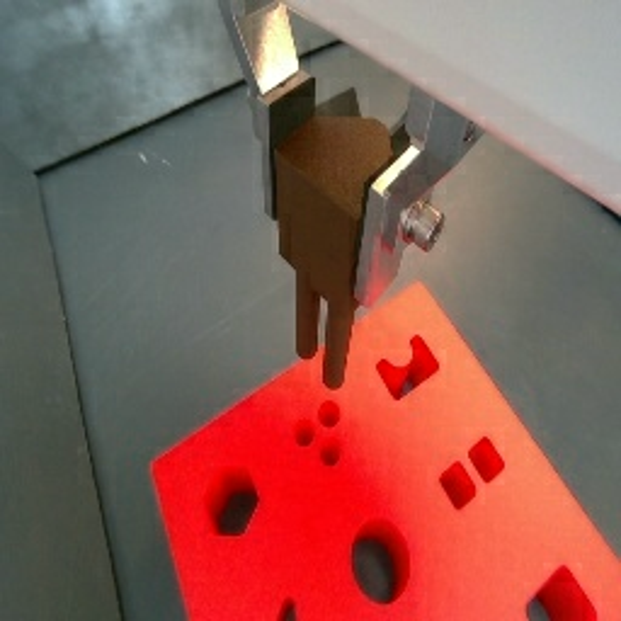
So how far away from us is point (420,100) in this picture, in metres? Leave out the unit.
0.094
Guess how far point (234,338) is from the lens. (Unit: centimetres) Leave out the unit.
35.1
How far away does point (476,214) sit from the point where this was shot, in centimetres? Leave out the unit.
41.5
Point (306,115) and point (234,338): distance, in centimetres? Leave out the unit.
23.5
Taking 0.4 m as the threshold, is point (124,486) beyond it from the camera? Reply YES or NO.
NO.
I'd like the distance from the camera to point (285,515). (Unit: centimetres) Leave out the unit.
23.7
